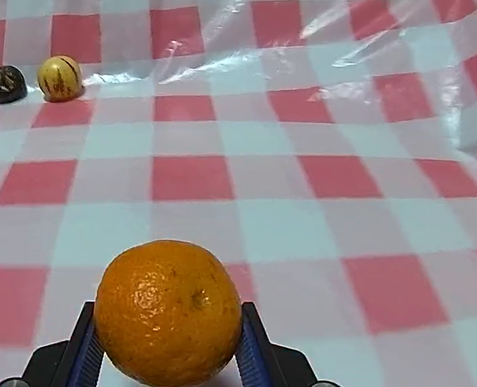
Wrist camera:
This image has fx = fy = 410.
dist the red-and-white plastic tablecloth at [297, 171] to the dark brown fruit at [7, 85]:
29.7 cm.
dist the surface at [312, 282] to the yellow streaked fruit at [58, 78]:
29.6 cm.
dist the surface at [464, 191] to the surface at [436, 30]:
20.3 cm.
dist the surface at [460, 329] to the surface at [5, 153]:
35.0 cm.
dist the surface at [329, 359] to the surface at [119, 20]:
37.2 cm.
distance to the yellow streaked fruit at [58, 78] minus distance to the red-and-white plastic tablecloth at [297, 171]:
4.9 cm.
